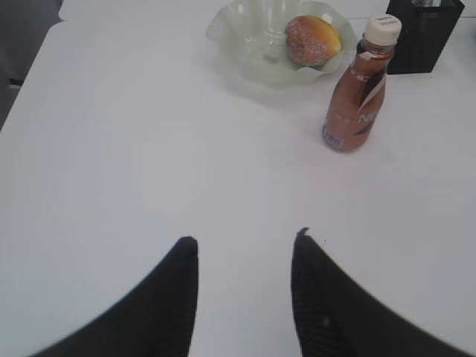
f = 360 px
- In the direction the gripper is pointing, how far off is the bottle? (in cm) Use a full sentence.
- The approach depth from the fingertips to the bottle is about 29.8 cm.
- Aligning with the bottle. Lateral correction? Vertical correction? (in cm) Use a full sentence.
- In the plane normal to the approach direction, the tool must move to align with the bottle by 12.7 cm right and 0.5 cm up.
